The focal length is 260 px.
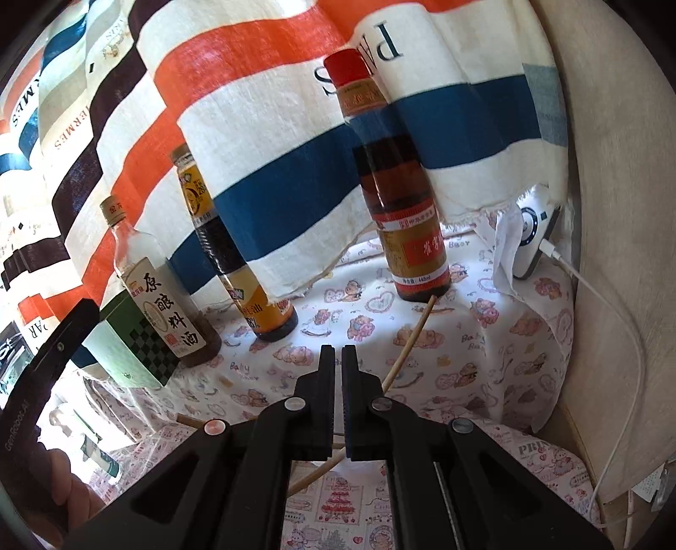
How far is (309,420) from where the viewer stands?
0.075 m

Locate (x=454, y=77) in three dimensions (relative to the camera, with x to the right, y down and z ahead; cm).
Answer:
(8.4, -15.1, 12.9)

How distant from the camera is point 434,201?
21.0 cm

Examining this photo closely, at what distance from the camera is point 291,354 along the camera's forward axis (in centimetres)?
26.6

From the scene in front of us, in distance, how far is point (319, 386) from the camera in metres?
0.091

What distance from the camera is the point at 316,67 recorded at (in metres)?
0.185

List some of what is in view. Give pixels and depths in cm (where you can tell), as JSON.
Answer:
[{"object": "cartoon-printed cloth", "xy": [485, 347], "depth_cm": 22.1}, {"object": "long wooden stick", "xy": [412, 339]}]

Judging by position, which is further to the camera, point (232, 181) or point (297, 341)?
point (297, 341)

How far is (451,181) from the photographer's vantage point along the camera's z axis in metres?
0.183

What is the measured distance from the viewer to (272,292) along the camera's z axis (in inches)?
9.08

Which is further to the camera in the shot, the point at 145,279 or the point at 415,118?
the point at 145,279

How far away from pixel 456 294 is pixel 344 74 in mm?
233

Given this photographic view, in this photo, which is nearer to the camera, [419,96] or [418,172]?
[419,96]

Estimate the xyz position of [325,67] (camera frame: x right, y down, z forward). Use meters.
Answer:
(-0.013, -0.214, 0.189)

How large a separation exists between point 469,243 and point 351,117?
203 mm

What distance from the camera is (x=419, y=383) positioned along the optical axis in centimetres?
26.2

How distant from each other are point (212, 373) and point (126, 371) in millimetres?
176

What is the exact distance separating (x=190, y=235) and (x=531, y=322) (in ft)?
1.287
